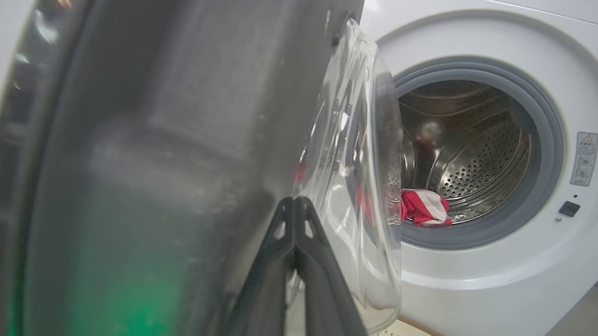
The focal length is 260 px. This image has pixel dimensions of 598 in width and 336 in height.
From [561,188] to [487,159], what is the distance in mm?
345

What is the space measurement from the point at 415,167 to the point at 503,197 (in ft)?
1.159

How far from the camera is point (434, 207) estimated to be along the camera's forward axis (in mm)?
546

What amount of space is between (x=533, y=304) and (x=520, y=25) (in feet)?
1.534

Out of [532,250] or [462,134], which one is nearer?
[532,250]

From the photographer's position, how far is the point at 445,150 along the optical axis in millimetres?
765

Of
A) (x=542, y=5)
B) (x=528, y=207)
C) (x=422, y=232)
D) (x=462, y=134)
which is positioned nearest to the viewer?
(x=542, y=5)

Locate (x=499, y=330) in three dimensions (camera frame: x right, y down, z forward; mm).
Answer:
(391, 316, 478)

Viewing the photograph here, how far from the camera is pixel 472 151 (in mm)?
735

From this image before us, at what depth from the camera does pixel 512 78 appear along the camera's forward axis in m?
0.385

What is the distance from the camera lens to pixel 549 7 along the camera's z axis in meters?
0.342

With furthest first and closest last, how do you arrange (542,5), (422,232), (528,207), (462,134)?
(462,134)
(422,232)
(528,207)
(542,5)

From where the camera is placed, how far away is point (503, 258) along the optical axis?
45.8cm

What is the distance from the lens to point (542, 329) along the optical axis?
1.464ft

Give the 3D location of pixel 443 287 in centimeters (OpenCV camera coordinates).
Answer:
(28.4, 23.7, 49.8)

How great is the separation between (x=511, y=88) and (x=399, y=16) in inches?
7.87

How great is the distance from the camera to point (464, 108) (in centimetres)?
71.3

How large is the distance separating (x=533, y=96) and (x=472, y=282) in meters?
0.340

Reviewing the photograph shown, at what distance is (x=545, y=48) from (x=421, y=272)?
1.402ft

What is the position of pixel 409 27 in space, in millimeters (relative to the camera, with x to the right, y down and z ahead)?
(172, -219, 414)

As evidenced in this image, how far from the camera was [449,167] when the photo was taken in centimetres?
77.1

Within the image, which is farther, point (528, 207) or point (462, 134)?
point (462, 134)

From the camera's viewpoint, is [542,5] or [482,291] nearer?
[542,5]
